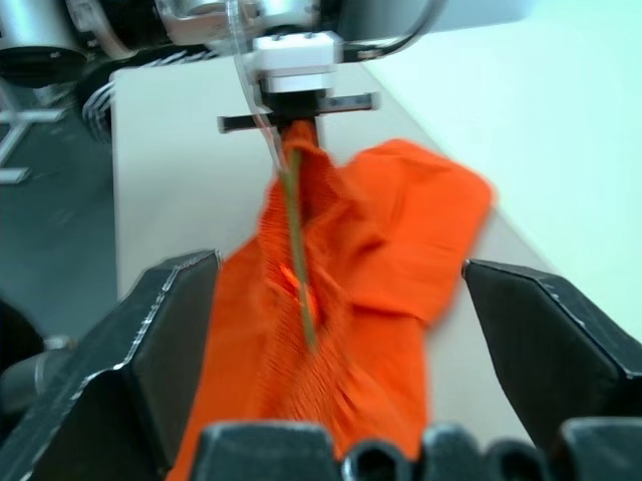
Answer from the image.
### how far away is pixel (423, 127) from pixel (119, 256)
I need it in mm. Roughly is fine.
around 362mm

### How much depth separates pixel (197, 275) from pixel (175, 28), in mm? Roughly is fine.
around 214mm

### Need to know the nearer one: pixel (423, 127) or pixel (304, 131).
pixel (304, 131)

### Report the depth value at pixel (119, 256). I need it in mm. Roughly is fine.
around 341mm

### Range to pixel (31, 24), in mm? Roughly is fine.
around 270mm

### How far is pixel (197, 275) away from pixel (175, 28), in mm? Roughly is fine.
around 284mm

